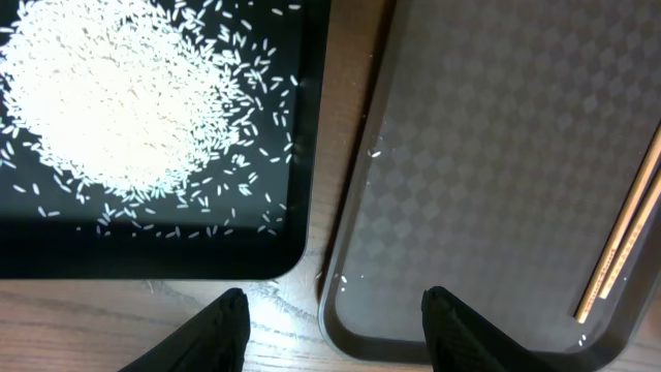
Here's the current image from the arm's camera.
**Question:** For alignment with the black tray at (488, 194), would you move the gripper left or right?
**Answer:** Easy: right.

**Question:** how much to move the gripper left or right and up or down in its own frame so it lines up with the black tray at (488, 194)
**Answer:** It's 120 millimetres right and 47 millimetres down.

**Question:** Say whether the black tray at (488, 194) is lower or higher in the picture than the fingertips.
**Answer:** The black tray at (488, 194) is higher in the picture.

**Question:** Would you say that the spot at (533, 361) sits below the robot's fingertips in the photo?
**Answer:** Yes.

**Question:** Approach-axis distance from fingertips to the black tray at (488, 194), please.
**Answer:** Roughly 158 millimetres ahead of the tips.

